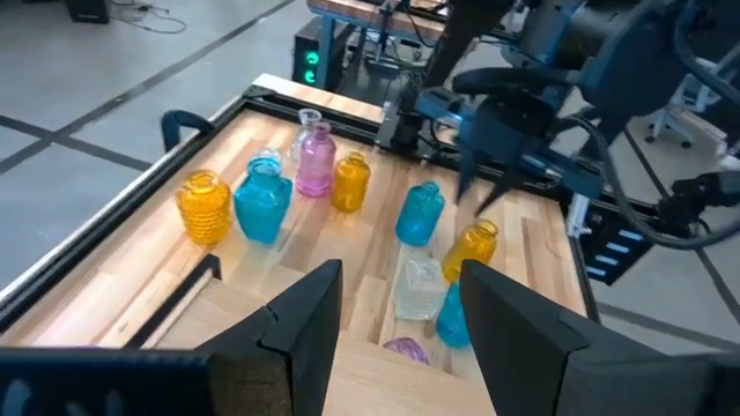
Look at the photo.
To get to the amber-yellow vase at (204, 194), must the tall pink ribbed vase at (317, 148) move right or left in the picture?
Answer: Left
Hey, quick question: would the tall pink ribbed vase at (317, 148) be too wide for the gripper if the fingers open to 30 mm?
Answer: Yes
